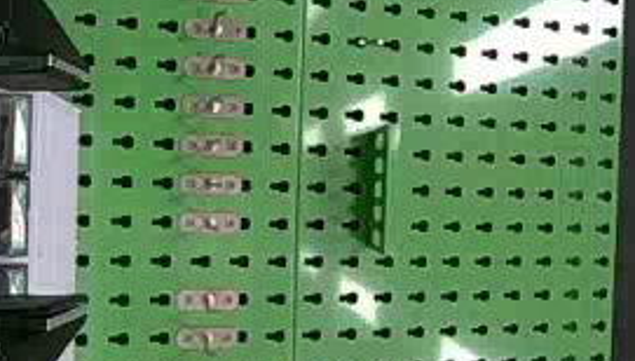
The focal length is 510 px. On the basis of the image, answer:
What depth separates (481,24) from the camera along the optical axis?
814mm

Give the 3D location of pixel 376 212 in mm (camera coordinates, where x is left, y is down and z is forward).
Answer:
(-83, 46, 728)

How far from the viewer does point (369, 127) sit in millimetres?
773

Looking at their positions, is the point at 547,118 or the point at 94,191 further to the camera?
the point at 547,118

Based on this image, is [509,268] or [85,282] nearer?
[85,282]

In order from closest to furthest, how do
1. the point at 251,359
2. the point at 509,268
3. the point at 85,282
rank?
the point at 85,282 → the point at 251,359 → the point at 509,268

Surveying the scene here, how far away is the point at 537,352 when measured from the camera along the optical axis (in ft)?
2.728

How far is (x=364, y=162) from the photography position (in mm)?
766

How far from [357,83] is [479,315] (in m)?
0.416

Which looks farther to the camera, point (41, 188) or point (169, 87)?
point (169, 87)

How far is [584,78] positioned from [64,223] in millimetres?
827

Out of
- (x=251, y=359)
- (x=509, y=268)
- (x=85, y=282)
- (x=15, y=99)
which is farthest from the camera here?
(x=509, y=268)

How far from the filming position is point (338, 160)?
763 millimetres

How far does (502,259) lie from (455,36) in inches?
14.25

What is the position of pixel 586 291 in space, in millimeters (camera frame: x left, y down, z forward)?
(-450, 187, 850)

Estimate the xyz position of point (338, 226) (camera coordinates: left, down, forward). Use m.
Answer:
(-0.031, 0.069, 0.761)

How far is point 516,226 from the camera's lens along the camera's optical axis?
830 millimetres

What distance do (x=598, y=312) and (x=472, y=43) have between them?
0.498 meters

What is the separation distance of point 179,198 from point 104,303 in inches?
7.07

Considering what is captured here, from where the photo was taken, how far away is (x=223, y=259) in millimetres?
726

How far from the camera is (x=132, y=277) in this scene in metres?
0.699

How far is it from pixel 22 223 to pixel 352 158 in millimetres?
446

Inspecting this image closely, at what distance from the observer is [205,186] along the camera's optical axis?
0.719m
